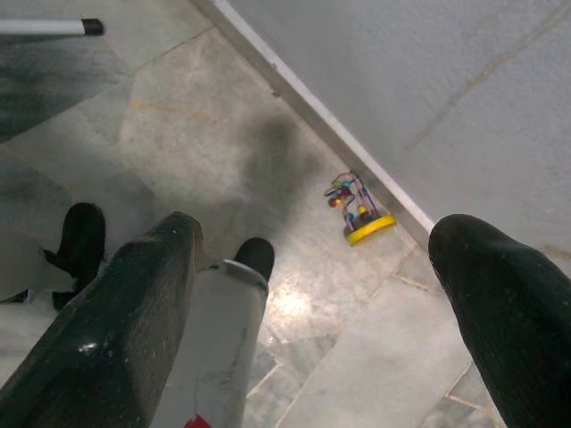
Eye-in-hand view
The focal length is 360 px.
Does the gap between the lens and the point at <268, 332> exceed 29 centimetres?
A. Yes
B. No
A.

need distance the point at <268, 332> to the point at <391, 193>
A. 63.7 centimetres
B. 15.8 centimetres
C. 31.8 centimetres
C.

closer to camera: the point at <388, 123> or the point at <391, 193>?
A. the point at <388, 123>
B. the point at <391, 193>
A.

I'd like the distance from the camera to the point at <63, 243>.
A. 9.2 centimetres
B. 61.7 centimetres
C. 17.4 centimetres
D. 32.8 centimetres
B.

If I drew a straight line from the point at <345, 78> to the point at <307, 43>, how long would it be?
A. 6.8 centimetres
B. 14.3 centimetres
A.

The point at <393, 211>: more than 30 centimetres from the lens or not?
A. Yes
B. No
A.

